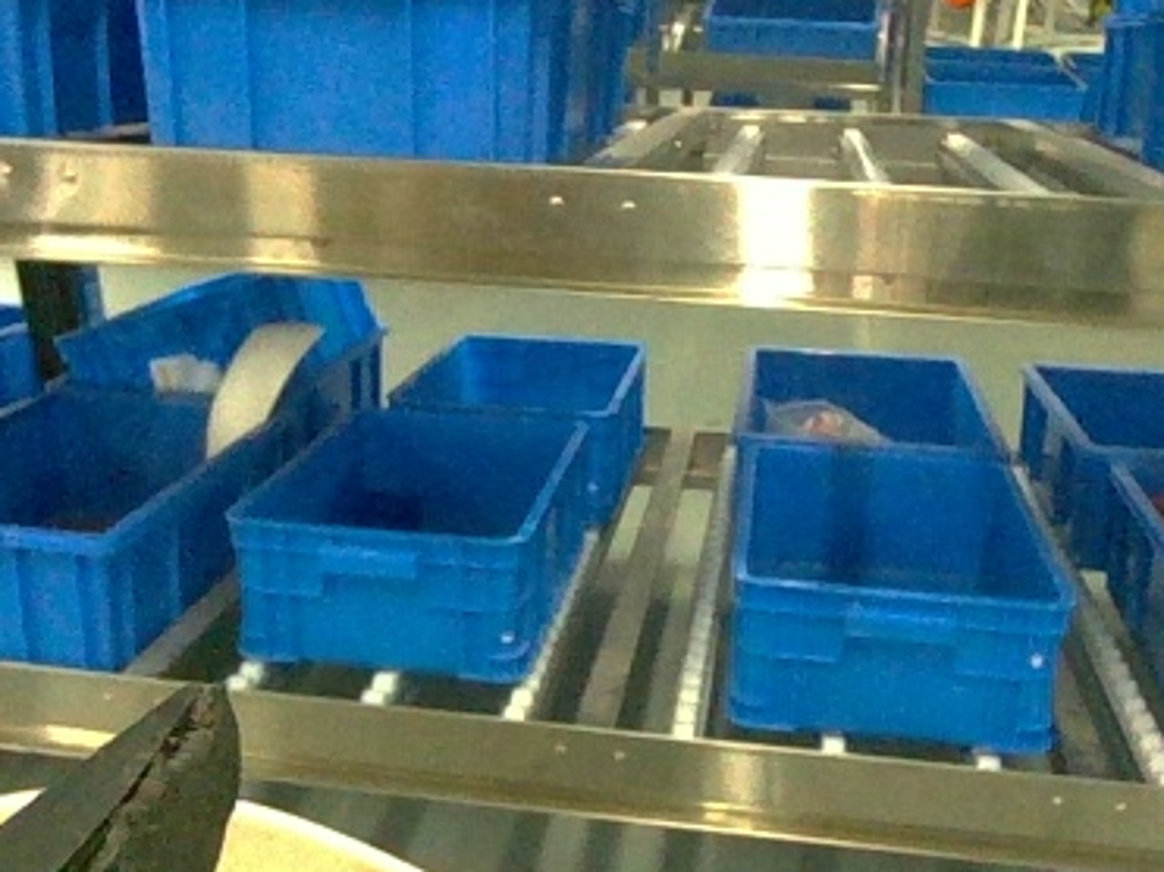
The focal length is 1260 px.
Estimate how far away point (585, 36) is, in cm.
116.9
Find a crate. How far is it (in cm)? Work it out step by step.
Location: (895, 616)
Endpoints: (736, 581), (1071, 609)
Size in pixels = √((1071 − 736)² + (609 − 581)²) = 336 px
Actual size ≈ 30.7 cm
Depth = focal length × actual size ÷ size in pixels = 1260 × 30.7 ÷ 336 = 115.1 cm
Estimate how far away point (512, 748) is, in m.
1.239
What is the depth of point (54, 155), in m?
1.057
